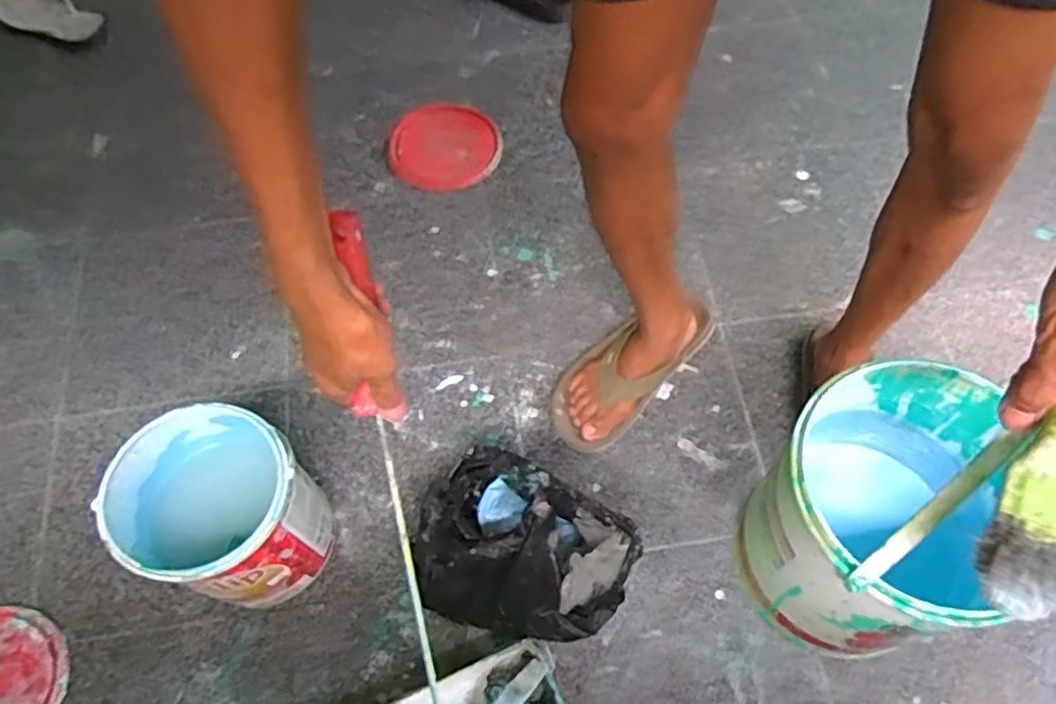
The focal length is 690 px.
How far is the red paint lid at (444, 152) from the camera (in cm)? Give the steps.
Endpoints: (385, 148), (502, 148)
Physical size ~ 19.0 cm
Size in pixels = 502 - 385 = 117 px
Depth = focal length * physical size / size in pixels = 690 * 19.0 / 117 = 112.1 cm
